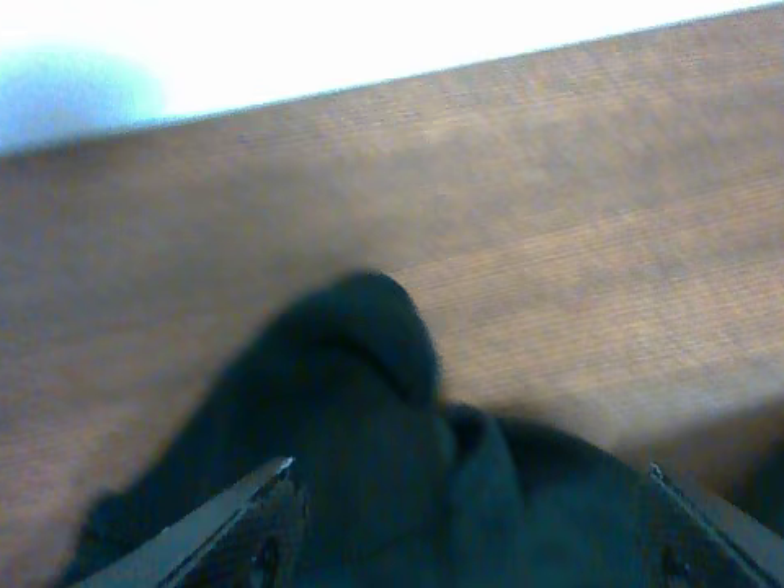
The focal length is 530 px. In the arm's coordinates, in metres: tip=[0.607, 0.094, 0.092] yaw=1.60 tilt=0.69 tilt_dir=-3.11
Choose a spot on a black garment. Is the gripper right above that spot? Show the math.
Black garment: at (466, 498)
Spot straight below the gripper: (468, 464)
Error right in the picture ≈ -0.001 m
Error up in the picture ≈ -0.011 m
Picture right, in the arm's axes = (cos(yaw), sin(yaw)) = (cos(1.60), sin(1.60)) = (-0.029, 1.000)
Picture up, in the arm's axes = (-sin(yaw), cos(yaw)) = (-1.000, -0.029)
Move = error right × picture right + error up × picture up = -0.001 × (-0.029, 1.000) + (-0.011) × (-1.000, -0.029) = (0.011, -0.001) m
Goal = tip + move = (0.607, 0.094) + (0.011, -0.001) = (0.618, 0.093) m
Distance to move = √(0.011² + (-0.001)²) = 0.011 m
Lined up (within 0.02 m)? 0.011 < 0.02, so yes
